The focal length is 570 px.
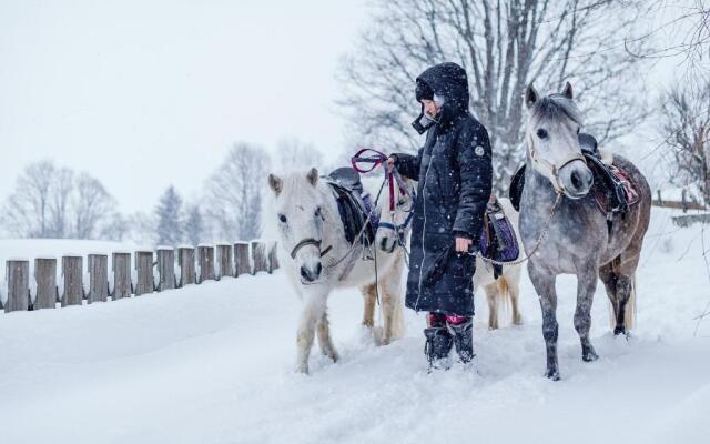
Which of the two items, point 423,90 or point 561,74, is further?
point 561,74

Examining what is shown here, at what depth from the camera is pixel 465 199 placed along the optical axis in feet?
13.1

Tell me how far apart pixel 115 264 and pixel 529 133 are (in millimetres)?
5998

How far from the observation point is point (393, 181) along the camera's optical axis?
5168 millimetres

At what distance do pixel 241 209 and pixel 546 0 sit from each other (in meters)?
36.5

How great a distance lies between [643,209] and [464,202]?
235 cm

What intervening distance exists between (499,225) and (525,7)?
12206mm

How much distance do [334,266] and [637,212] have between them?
2660mm

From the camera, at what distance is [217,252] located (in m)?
9.77

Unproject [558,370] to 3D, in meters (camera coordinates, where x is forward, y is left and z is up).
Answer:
(3.83, -1.37, -1.00)

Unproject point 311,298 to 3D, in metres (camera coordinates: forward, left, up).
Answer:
(4.66, 0.36, -0.62)

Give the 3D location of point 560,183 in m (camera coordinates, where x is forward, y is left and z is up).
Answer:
(3.73, -1.35, 0.25)

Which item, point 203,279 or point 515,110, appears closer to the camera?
point 203,279

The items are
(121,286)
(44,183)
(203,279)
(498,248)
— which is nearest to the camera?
(498,248)

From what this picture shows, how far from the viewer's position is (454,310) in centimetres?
405

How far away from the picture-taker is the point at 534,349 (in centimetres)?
488

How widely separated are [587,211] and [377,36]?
14.5 m

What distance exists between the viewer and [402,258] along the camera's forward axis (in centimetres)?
603

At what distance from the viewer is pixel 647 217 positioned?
5.44m

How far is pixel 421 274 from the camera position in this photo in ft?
13.9

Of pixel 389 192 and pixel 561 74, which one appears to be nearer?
pixel 389 192

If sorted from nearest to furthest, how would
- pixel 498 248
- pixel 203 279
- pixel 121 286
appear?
pixel 498 248
pixel 121 286
pixel 203 279

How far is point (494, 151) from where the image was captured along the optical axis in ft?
49.1
